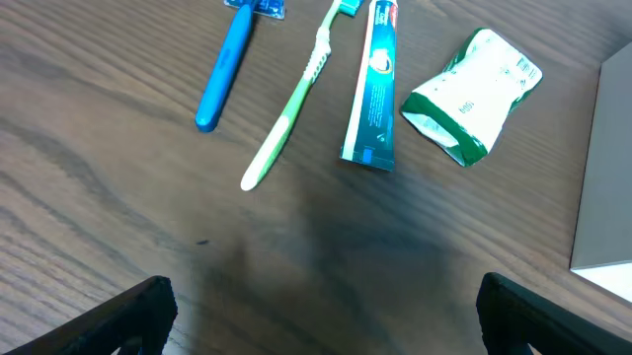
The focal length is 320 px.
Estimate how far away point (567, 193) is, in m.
0.21
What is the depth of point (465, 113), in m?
0.18
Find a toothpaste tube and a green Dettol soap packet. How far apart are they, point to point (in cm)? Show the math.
Toothpaste tube: at (367, 147), depth: about 19.1 cm
Green Dettol soap packet: at (457, 107), depth: about 18.3 cm
Difference across the image: about 5.5 cm
Depth difference = 19.1 - 18.3 = 0.8 cm
Distance = sqrt(difference across the image^2 + depth difference^2) = sqrt(5.5^2 + 0.8^2) = 5.6 cm
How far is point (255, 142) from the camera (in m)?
0.19
